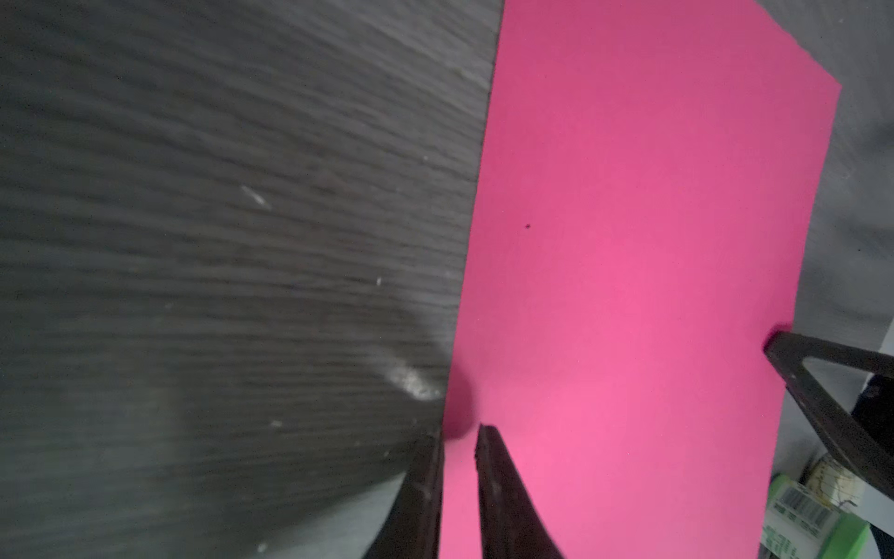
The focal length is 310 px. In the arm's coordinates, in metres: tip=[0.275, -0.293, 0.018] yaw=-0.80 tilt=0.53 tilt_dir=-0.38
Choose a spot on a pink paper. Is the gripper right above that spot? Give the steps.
Pink paper: at (629, 242)
Spot straight below the gripper: (454, 446)
Error right in the picture ≈ 0.065 m
Error up in the picture ≈ 0.054 m
Picture right, in the arm's axes = (cos(yaw), sin(yaw)) = (cos(-0.80), sin(-0.80)) = (0.697, -0.717)
Picture up, in the arm's axes = (-sin(yaw), cos(yaw)) = (0.717, 0.697)
Move = error right · picture right + error up · picture up = 0.065 · (0.697, -0.717) + 0.054 · (0.717, 0.697) = (0.084, -0.009) m
New position = tip + move = (0.275, -0.293) + (0.084, -0.009) = (0.359, -0.302) m
Distance to move = √(0.084² + (-0.009)²) = 0.084 m
Lined up (within 0.02 m)? 0.084 ≥ 0.02, so no
